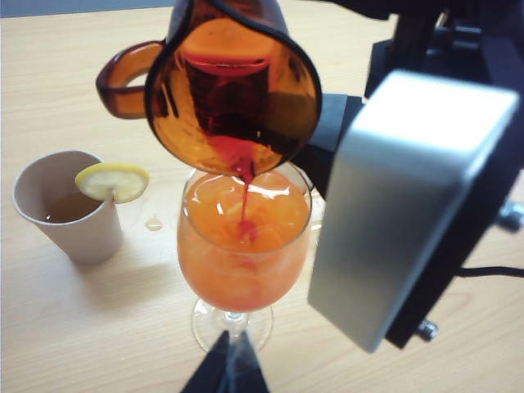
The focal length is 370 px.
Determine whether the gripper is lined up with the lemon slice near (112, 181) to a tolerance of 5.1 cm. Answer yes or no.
no
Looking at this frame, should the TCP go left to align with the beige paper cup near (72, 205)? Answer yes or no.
yes
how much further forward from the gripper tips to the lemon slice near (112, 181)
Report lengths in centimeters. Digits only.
19.8
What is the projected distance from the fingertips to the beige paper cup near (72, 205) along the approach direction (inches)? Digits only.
9.4
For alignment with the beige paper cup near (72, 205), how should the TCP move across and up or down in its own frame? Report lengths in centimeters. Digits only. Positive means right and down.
-17.8, 9.8
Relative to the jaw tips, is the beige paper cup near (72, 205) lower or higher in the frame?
higher
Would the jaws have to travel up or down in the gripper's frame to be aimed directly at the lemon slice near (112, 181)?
down
